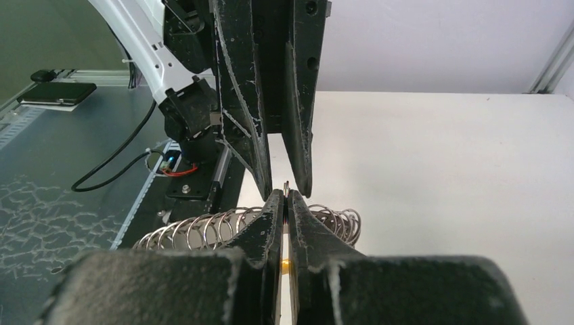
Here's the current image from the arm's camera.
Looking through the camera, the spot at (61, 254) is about 410 mm away.
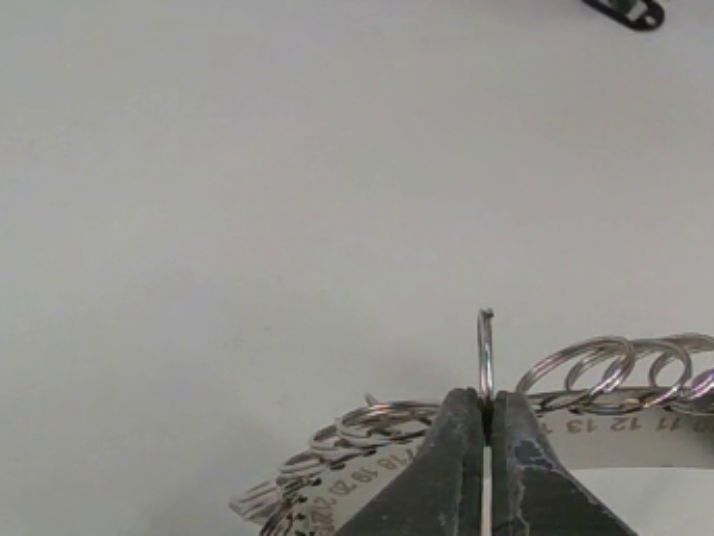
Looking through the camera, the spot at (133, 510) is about 309 mm away.
